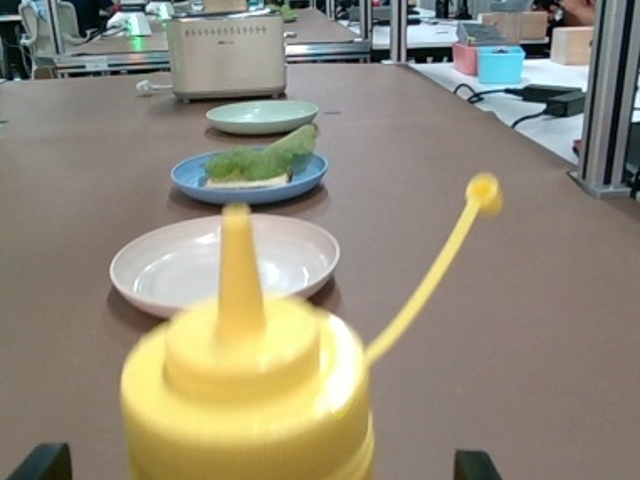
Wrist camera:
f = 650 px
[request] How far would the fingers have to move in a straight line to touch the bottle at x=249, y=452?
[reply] Something like 19 millimetres.
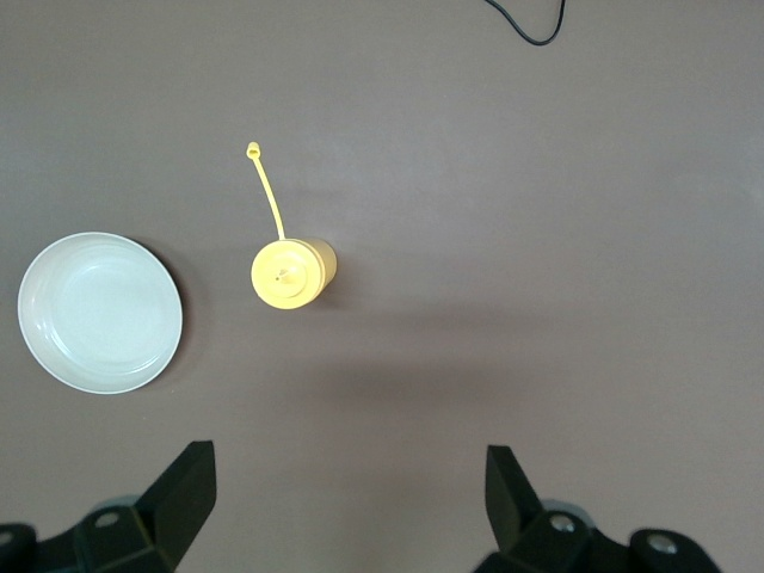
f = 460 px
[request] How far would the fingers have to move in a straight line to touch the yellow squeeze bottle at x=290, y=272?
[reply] Something like 253 millimetres.
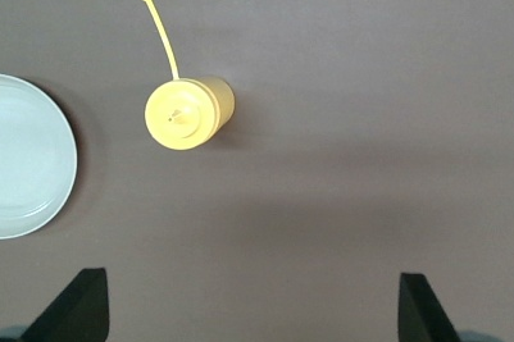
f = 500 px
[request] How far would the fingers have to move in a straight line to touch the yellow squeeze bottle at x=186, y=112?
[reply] Something like 276 millimetres.
